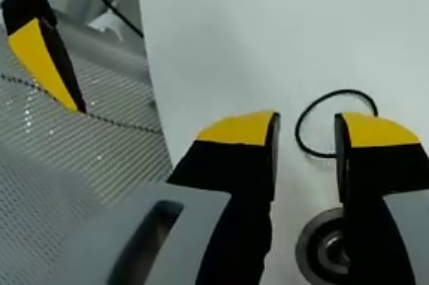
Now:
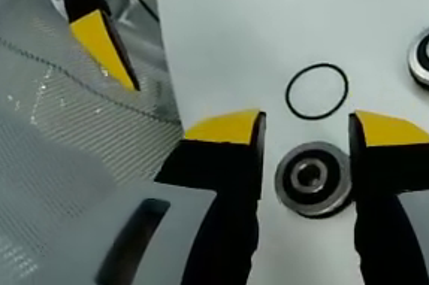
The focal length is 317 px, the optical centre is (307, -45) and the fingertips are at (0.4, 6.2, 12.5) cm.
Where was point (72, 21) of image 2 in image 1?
[10, 33]
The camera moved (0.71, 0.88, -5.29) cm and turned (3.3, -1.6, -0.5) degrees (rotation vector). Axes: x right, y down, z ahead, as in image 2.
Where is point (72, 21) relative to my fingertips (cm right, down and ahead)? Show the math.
Same point in image 1: (10, 33)
Lens distortion: too large to triangulate
Depth ≈ 13.7 cm
Right of the camera ≈ -12.9 cm
Down from the camera ≈ 3.6 cm
From the fingertips = (right, down, depth) - fingertips = (-12.9, 3.6, 13.7) - (0.4, 6.2, 12.5) = (-13.3, -2.6, 1.2) cm
Would the fingertips close on that exact spot? no
